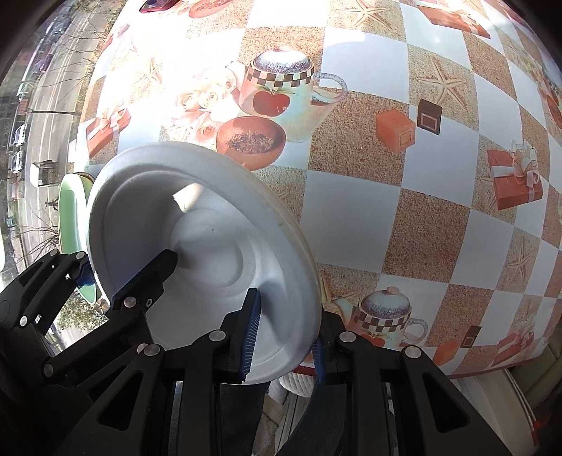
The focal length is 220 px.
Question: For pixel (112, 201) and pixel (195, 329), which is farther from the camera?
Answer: pixel (195, 329)

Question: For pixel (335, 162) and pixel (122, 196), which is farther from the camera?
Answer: pixel (335, 162)

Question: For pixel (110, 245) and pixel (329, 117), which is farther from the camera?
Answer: pixel (329, 117)

